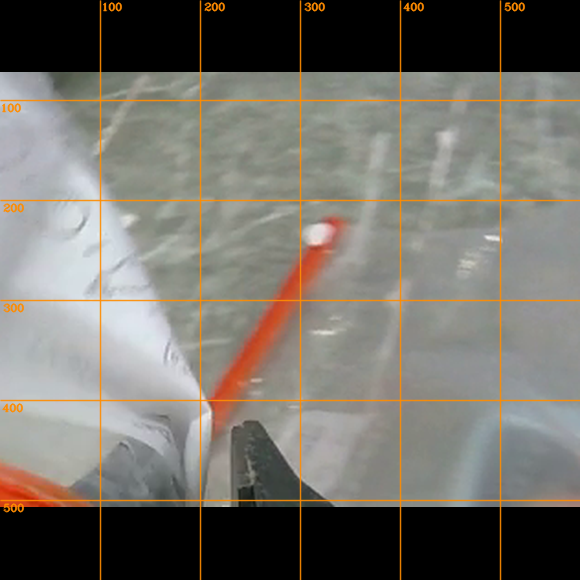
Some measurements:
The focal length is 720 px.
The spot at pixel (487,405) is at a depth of 348 mm.
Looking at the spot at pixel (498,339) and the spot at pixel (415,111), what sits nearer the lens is the spot at pixel (498,339).
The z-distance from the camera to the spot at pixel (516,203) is 433 mm.
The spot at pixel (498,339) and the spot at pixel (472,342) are 13 mm apart.
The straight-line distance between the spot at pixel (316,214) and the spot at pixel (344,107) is 89 mm.
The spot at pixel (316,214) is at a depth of 444 mm.
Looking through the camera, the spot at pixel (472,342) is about 387 mm away.
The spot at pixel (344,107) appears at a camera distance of 490 mm.
